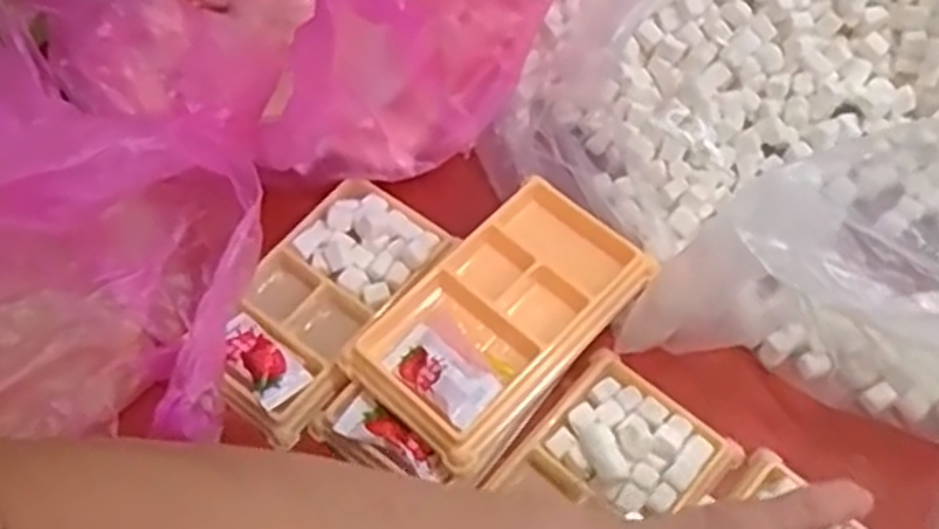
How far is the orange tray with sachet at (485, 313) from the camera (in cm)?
44.0
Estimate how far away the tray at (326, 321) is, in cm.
46.9
